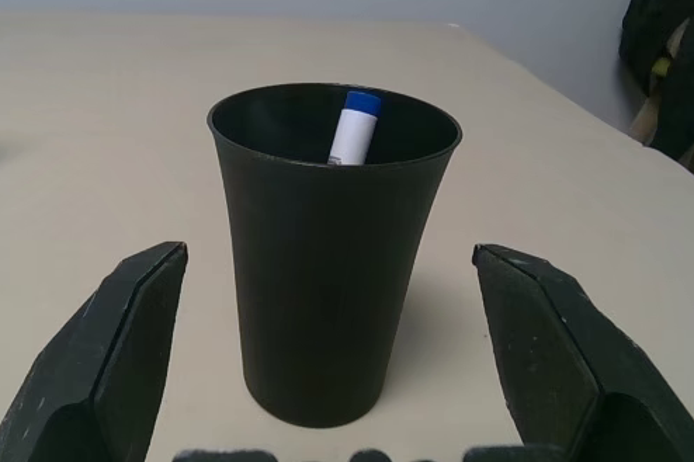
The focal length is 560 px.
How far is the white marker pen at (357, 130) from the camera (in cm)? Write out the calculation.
True span ≈ 1.3 cm
Opposite edges: (338, 125), (372, 134)
Apparent span = √((372 − 338)² + (134 − 125)²) = 35 px
Distance from the camera = focal length × true span / apparent span = 560 × 1.3 / 35 = 20.8 cm
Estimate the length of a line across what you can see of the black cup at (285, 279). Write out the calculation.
True span ≈ 13.1 cm
Opposite edges: (250, 393), (347, 85)
Apparent span = √((347 − 250)² + (393 − 85)²) = 323 px
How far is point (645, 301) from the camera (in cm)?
29.7
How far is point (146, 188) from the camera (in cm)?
39.9
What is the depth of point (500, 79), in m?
0.714
